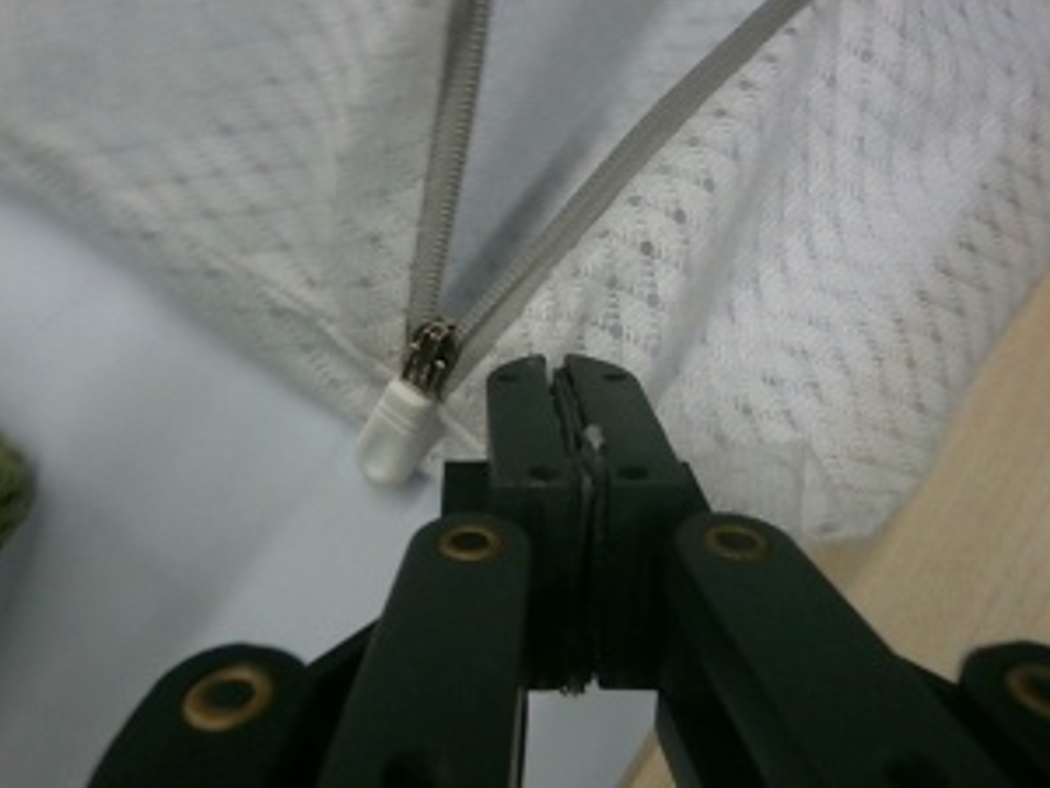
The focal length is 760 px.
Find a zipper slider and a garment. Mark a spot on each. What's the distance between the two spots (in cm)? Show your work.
Zipper slider: pixel (404, 429), depth ≈ 11.5 cm
Garment: pixel (197, 89), depth ≈ 13.5 cm
Offset across the image ≈ 7.1 cm
Depth offset = 13.5 - 11.5 = 2.0 cm
Distance = sqrt(offset across the image^2 + depth offset^2) = sqrt(7.1^2 + 2.0^2) = 7.4 cm
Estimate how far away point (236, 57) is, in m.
0.14
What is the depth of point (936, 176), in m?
0.12
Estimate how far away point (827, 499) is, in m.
0.11
